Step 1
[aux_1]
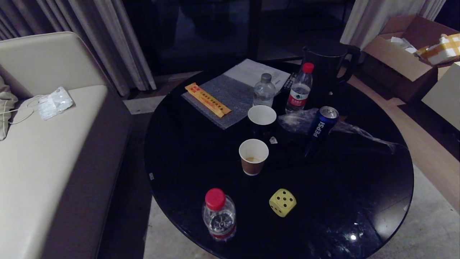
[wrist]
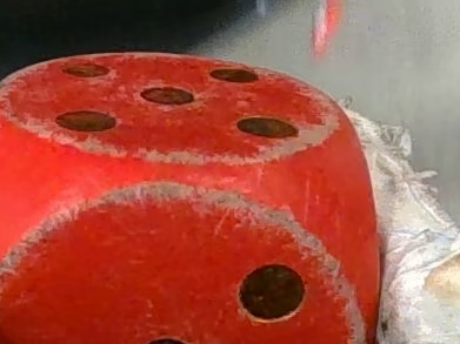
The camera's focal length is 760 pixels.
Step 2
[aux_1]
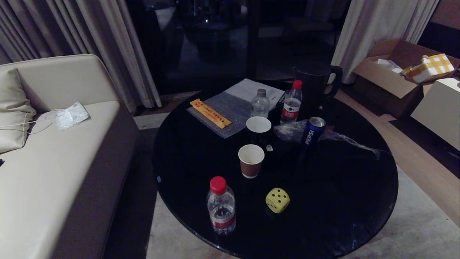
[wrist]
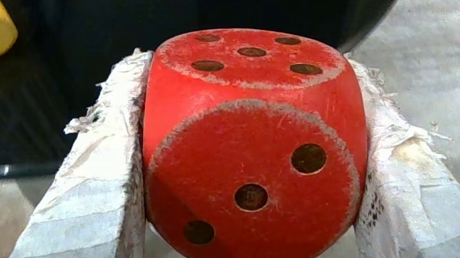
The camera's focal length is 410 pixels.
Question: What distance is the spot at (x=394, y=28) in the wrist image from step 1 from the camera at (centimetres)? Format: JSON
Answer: {"value_cm": 80.5}

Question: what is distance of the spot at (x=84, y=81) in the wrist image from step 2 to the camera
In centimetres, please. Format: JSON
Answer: {"value_cm": 36.3}

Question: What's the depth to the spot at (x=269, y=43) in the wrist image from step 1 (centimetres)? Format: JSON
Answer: {"value_cm": 78.1}

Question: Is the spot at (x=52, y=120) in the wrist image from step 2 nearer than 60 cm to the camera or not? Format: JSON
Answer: {"value": true}

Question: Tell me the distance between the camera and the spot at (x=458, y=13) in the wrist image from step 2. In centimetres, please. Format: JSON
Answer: {"value_cm": 100.2}

